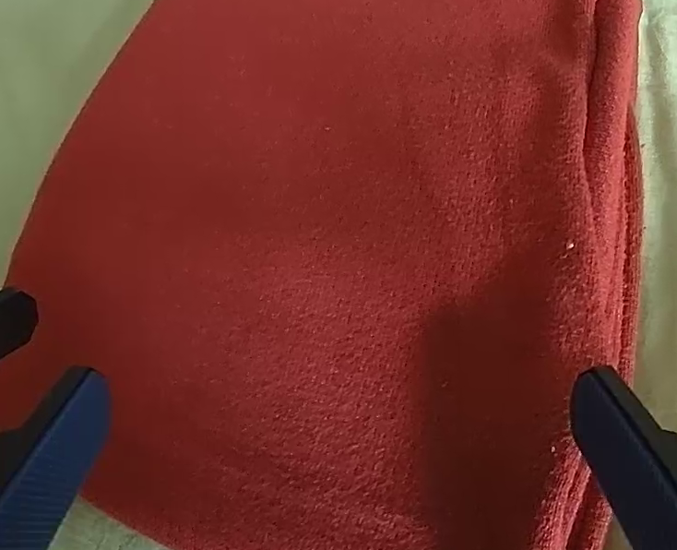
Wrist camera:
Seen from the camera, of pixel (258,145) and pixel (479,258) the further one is pixel (258,145).
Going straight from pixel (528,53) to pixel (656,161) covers 6.9 centimetres.
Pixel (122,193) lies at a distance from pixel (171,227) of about 3.2 centimetres.
